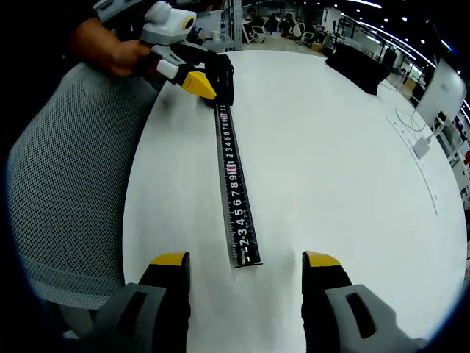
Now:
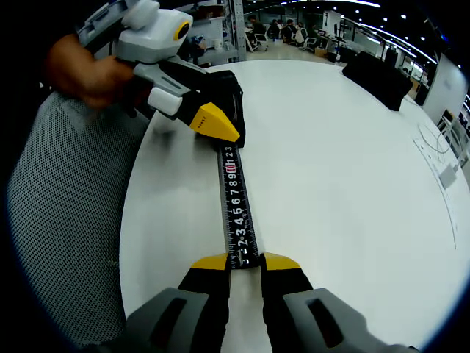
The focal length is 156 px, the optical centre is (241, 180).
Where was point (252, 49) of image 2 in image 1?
[249, 41]
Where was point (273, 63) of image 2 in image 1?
[265, 53]
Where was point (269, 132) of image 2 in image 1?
[255, 98]
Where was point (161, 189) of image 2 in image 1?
[173, 133]
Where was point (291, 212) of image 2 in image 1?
[268, 143]
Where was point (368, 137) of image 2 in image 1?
[337, 107]
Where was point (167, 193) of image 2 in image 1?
[178, 134]
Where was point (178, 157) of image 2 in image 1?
[186, 114]
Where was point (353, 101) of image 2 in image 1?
[330, 83]
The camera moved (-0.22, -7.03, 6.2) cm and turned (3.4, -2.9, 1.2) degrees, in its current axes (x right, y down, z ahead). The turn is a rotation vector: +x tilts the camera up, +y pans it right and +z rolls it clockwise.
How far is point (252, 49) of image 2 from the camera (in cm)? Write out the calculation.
Match in image 1: (249, 41)
Lens distortion: too large to triangulate
Estimated depth: about 275.9 cm
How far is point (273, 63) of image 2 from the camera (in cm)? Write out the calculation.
Match in image 1: (265, 53)
Lens distortion: too large to triangulate
Estimated depth: about 38.7 cm
